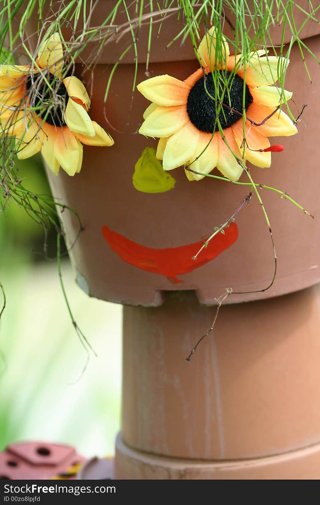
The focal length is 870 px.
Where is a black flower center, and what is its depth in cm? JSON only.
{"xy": [210, 106], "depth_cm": 54.7}
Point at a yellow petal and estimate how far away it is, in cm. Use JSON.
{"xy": [272, 122], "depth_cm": 54.5}
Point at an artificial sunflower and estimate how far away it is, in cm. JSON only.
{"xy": [201, 111], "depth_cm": 54.6}
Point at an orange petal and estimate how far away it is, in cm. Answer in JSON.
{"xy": [228, 156], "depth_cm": 54.8}
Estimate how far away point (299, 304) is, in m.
0.653
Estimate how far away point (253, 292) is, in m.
0.598
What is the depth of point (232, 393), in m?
0.653
